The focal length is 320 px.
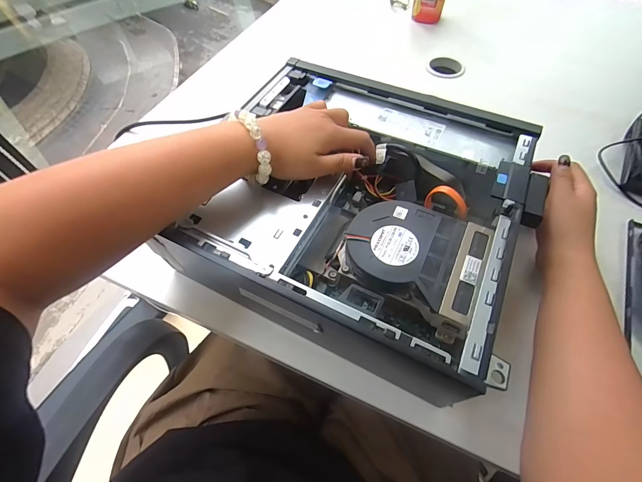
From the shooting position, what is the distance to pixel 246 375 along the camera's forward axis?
0.469 m

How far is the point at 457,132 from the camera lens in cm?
35.2

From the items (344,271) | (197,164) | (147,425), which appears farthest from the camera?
(147,425)

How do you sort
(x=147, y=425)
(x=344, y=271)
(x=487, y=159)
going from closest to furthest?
(x=344, y=271), (x=487, y=159), (x=147, y=425)

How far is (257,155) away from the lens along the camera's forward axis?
28.1cm

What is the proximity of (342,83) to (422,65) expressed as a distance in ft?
0.895

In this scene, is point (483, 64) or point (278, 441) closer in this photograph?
point (278, 441)

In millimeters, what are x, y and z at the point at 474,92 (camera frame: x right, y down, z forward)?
(257, -248, 534)

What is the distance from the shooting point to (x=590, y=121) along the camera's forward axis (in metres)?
0.482

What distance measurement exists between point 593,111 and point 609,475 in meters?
0.525

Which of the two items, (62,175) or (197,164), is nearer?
(62,175)

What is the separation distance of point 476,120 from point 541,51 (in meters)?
0.420

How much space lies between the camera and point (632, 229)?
1.214ft

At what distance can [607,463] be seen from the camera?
0.204 m

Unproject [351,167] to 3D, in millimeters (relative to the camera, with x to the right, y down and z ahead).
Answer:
(30, -71, 308)

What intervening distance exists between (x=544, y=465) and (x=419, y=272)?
16.1 cm

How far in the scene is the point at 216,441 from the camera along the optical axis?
0.344m

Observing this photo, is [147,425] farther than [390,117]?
Yes

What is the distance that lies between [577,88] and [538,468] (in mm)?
598

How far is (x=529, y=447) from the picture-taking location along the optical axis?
0.245 m

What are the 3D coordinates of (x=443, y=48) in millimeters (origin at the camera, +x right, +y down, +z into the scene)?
(229, -359, 597)

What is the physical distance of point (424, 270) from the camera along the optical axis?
271mm

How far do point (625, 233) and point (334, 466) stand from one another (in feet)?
1.411
